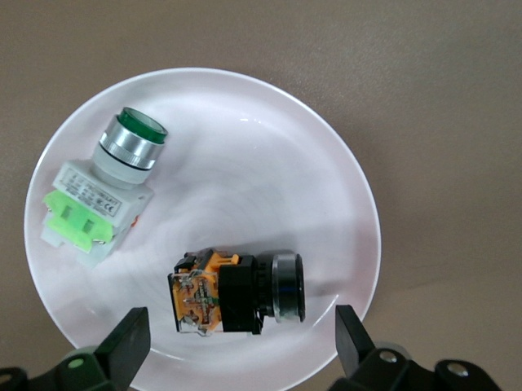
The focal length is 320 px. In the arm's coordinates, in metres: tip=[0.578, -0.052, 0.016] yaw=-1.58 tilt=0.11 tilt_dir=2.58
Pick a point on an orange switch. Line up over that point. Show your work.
Orange switch: at (236, 291)
Where the gripper would land: (241, 311)
Error right in the picture ≈ -0.002 m
Error up in the picture ≈ 0.015 m
Picture right, in the arm's axes = (cos(yaw), sin(yaw)) = (cos(-1.58), sin(-1.58)) = (-0.009, -1.000)
Picture up, in the arm's axes = (-sin(yaw), cos(yaw)) = (1.000, -0.009)
Move = error right × picture right + error up × picture up = -0.002 × (-0.009, -1.000) + 0.015 × (1.000, -0.009) = (0.015, 0.002) m
Goal = tip + move = (0.578, -0.052) + (0.015, 0.002) = (0.593, -0.050) m
Length of the move = √(0.015² + 0.002²) = 0.015 m
Lined up before moving (within 0.02 m)? 0.015 < 0.02, so yes
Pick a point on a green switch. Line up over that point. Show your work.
Green switch: at (101, 195)
Where the gripper would land: (241, 311)
Error right in the picture ≈ -0.064 m
Error up in the picture ≈ 0.063 m
Picture right, in the arm's axes = (cos(yaw), sin(yaw)) = (cos(-1.58), sin(-1.58)) = (-0.009, -1.000)
Picture up, in the arm's axes = (-sin(yaw), cos(yaw)) = (1.000, -0.009)
Move = error right × picture right + error up × picture up = -0.064 × (-0.009, -1.000) + 0.063 × (1.000, -0.009) = (0.064, 0.063) m
Goal = tip + move = (0.578, -0.052) + (0.064, 0.063) = (0.642, 0.011) m
Length of the move = √(0.064² + 0.063²) = 0.090 m
Lined up before moving (within 0.02 m)? 0.090 ≥ 0.02, so no
